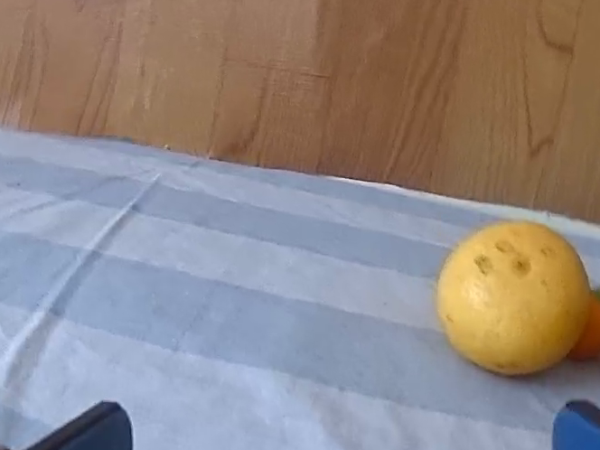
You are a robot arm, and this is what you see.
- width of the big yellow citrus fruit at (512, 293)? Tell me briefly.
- Around 63 millimeters across.
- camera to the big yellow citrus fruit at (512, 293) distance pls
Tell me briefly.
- It's roughly 259 millimeters from the lens.
